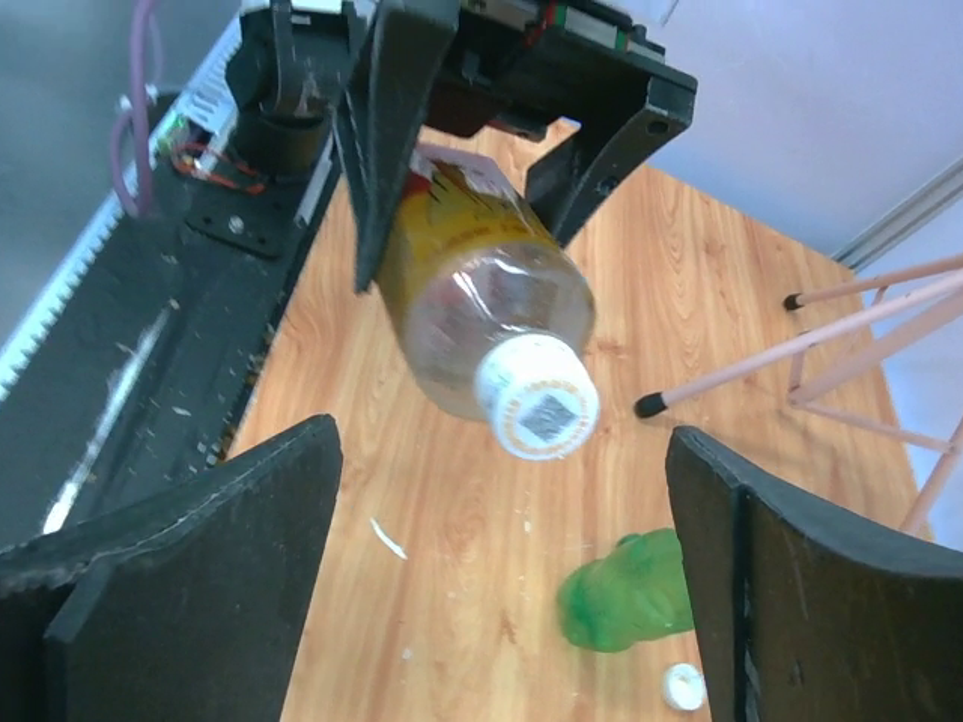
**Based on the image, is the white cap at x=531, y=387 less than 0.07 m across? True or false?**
True

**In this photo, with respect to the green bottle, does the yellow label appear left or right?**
left

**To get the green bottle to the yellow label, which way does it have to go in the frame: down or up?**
up

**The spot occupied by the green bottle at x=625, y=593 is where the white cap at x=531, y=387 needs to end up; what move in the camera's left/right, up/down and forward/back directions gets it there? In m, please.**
right 0.057 / down 0.132 / forward 0.214

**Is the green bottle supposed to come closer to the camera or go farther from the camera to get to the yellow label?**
closer

